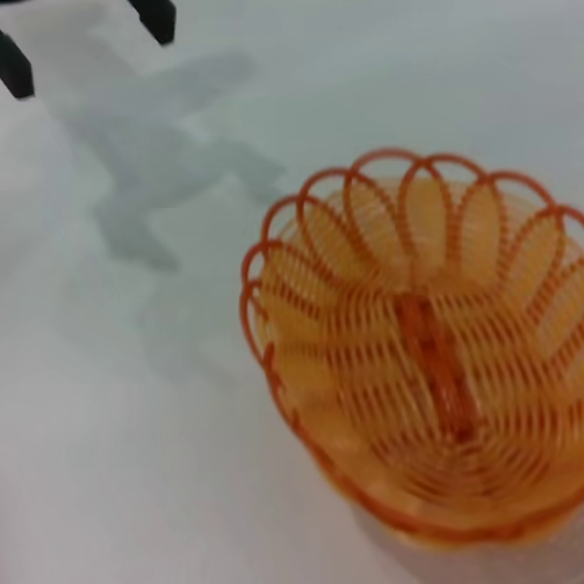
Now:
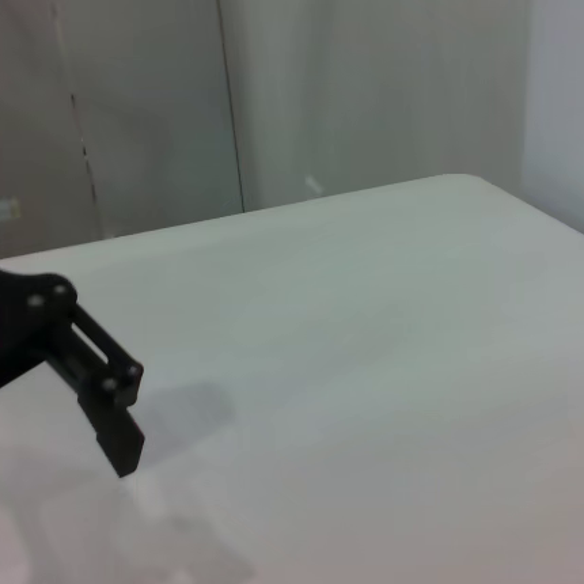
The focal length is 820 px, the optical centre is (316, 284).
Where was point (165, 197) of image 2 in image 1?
out of view
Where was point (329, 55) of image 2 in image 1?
out of view
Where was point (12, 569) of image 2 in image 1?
[95, 179]
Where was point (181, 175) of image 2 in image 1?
out of view
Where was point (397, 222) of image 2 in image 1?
out of view
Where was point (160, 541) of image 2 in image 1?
[207, 155]
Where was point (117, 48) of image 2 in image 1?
out of view
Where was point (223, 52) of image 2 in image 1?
out of view
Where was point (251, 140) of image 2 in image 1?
out of view
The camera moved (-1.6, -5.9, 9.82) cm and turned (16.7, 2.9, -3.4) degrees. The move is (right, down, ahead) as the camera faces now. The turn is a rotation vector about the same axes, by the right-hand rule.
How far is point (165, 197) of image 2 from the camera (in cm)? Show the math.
Same point in image 1: out of view, so can't triangulate
Estimated depth ≈ 225.3 cm
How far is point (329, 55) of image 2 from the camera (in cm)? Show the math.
Same point in image 1: out of view, so can't triangulate
Estimated depth ≈ 154.7 cm
